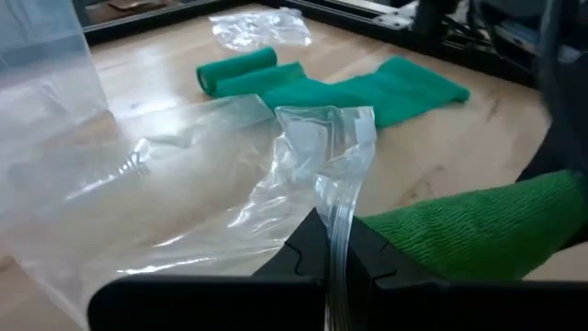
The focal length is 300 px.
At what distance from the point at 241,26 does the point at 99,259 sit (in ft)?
1.478

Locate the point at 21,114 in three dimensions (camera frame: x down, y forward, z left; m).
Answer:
(-0.049, 0.270, 0.252)

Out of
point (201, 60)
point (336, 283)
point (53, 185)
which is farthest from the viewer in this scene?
point (201, 60)

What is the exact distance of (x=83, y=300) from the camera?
18.0 centimetres

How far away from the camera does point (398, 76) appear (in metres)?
0.396

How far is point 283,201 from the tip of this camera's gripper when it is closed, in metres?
0.133

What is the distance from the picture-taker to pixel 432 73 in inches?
15.55

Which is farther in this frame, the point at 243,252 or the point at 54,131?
the point at 54,131

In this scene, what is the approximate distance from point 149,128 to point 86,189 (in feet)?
0.292

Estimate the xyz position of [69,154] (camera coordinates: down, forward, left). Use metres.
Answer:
(-0.013, 0.274, 0.211)

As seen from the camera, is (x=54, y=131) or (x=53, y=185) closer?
(x=53, y=185)

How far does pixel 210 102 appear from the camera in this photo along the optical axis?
1.121ft

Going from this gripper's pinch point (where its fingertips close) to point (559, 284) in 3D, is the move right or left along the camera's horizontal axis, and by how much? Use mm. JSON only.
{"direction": "right", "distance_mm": 21}

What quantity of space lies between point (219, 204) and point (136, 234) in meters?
0.063

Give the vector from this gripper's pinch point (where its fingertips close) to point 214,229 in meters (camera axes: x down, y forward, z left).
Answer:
(0.027, 0.112, 0.071)

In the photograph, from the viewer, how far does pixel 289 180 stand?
10.15 inches

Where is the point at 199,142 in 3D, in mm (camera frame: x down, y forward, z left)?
(-25, 293, 95)

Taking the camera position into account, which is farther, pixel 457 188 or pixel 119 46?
pixel 119 46

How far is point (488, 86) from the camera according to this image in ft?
1.314

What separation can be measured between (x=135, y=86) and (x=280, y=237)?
0.290 meters

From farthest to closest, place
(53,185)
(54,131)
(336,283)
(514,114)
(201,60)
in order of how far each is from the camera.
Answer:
(201,60), (514,114), (54,131), (53,185), (336,283)

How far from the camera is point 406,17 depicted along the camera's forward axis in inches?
20.02

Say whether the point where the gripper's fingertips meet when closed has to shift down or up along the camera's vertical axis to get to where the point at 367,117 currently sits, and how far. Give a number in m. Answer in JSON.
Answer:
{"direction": "up", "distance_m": 0.075}

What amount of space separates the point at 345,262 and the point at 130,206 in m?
0.213

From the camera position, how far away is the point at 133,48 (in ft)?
1.500

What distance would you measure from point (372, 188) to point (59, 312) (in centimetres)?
23.4

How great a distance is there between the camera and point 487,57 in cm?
41.3
